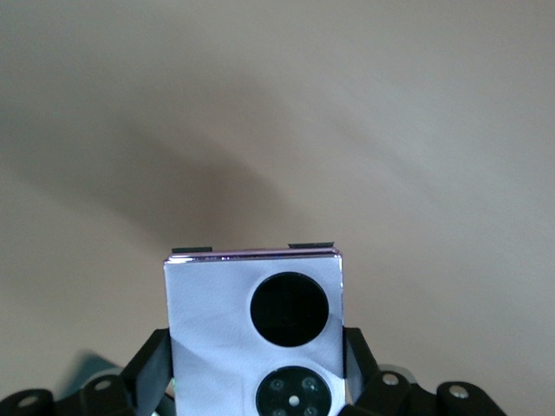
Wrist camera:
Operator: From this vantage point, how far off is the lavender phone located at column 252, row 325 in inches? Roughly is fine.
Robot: 5 in.
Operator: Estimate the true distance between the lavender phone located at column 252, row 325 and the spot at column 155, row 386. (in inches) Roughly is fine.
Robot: 2 in.
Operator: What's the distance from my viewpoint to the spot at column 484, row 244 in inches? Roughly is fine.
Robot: 11 in.
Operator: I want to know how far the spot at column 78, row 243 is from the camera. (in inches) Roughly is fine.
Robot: 12 in.
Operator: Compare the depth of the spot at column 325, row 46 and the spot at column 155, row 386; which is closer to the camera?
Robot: The spot at column 155, row 386.
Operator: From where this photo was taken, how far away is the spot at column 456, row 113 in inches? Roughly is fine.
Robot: 10 in.
